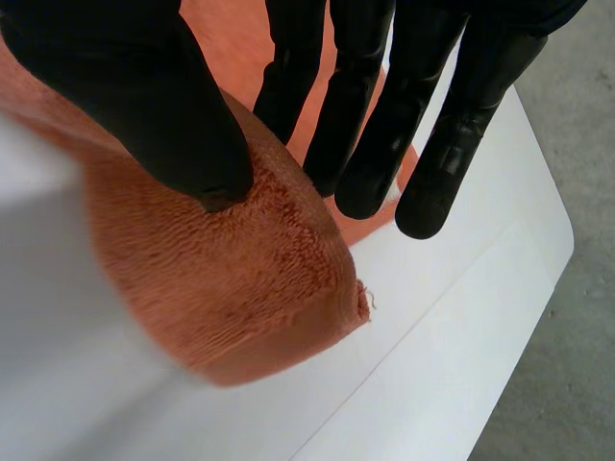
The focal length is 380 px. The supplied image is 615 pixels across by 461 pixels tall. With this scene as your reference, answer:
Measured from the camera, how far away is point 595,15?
1.706 feet

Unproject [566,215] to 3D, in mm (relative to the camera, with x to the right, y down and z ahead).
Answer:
(441, -20, 631)

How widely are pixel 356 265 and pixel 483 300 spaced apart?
0.612 ft

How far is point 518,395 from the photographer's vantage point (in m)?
0.839

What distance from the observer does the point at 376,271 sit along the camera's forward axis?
0.309m

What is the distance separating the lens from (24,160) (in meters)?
0.178

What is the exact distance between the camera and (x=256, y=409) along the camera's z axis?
223mm

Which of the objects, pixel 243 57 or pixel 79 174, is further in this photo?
pixel 243 57

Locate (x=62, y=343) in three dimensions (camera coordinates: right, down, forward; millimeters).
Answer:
(-112, 54, 174)

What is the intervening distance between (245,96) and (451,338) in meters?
0.277

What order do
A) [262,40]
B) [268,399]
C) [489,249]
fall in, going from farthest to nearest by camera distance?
[489,249]
[262,40]
[268,399]

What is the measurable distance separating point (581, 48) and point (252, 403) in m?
0.648

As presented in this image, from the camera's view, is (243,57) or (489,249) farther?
(489,249)

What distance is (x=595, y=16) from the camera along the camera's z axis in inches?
20.49

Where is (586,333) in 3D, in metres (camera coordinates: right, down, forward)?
(0.519, 0.195, 0.689)

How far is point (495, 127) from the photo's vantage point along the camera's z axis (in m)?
0.521

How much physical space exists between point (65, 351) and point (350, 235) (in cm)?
20.0

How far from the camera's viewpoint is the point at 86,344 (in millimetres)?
180

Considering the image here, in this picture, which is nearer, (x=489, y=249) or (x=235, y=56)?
(x=235, y=56)

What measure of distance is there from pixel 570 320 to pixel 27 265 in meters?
0.832

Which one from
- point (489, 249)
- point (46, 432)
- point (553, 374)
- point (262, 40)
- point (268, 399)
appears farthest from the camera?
point (553, 374)

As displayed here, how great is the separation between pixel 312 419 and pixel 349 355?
0.166 feet

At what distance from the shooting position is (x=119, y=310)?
191 mm
